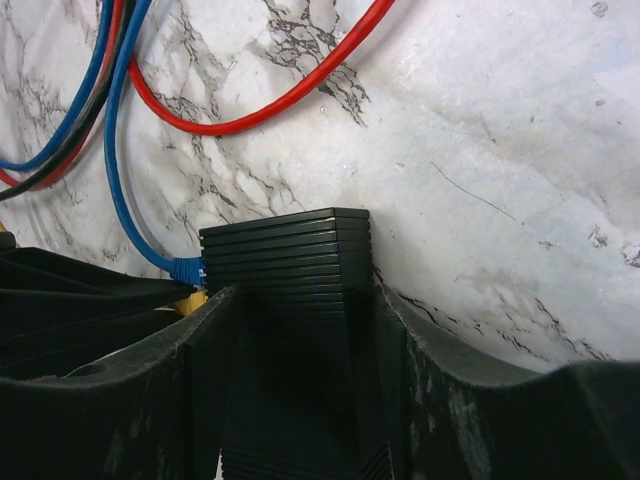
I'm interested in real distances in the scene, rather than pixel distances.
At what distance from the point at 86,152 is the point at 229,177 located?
0.131 metres

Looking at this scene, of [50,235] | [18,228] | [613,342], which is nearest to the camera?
[613,342]

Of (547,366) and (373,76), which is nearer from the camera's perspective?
(547,366)

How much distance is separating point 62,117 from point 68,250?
93 millimetres

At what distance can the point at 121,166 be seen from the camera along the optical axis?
0.237m

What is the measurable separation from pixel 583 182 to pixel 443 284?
54mm

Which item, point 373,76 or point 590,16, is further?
point 373,76

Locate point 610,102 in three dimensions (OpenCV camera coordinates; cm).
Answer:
(8.6, -4.2, 11.5)

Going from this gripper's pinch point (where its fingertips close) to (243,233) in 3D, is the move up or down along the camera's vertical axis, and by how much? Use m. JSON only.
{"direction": "up", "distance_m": 0.023}

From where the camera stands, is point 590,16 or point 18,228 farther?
point 18,228

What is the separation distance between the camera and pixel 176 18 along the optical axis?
210 millimetres

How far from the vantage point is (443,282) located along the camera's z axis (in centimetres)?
14.1

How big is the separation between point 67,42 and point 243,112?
17.6cm

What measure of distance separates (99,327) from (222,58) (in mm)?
137

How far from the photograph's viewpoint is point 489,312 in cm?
13.3

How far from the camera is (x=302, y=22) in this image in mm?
170

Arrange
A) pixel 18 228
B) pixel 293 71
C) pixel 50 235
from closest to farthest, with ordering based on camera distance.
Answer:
pixel 293 71 < pixel 50 235 < pixel 18 228

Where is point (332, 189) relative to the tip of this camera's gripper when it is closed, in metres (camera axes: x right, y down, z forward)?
(0.010, -0.042, 0.014)

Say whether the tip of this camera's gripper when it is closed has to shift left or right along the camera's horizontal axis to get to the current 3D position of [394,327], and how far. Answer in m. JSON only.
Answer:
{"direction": "right", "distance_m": 0.025}

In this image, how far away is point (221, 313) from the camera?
119mm

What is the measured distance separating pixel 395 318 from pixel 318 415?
0.054m

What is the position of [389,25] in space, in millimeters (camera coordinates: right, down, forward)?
(26, -84, 150)

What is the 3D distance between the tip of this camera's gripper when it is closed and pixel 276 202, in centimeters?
5.0

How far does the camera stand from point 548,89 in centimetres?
12.3

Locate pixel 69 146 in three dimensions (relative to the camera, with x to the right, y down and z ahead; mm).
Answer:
(-158, -60, 242)

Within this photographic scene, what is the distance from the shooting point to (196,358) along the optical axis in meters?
0.096

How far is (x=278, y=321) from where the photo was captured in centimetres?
14.4
